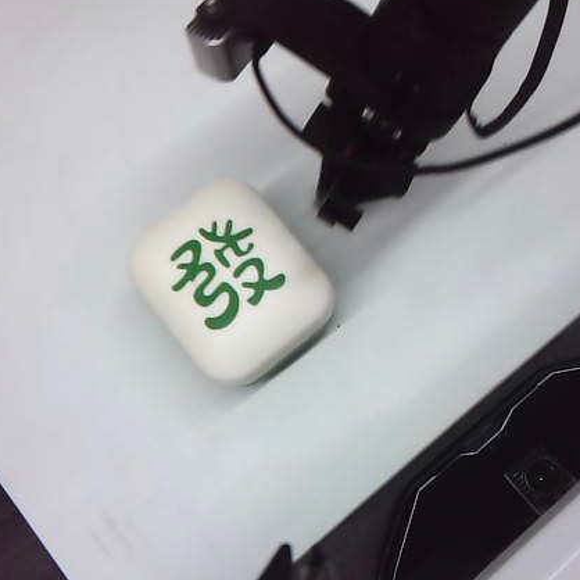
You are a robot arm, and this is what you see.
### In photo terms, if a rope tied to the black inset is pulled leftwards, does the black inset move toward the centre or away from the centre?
toward the centre

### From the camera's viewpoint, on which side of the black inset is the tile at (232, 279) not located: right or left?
right

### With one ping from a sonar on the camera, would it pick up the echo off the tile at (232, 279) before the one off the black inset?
yes

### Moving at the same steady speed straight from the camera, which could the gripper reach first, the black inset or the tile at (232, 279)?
the tile

